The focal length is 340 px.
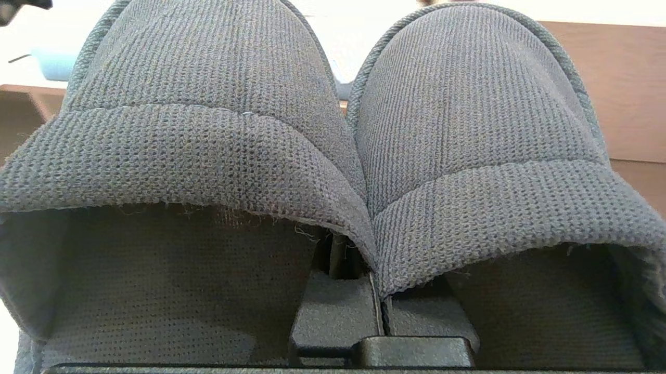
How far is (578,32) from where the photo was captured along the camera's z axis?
515 millimetres

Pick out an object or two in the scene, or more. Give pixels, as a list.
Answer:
- slippers (333, 129)

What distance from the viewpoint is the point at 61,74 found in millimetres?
669
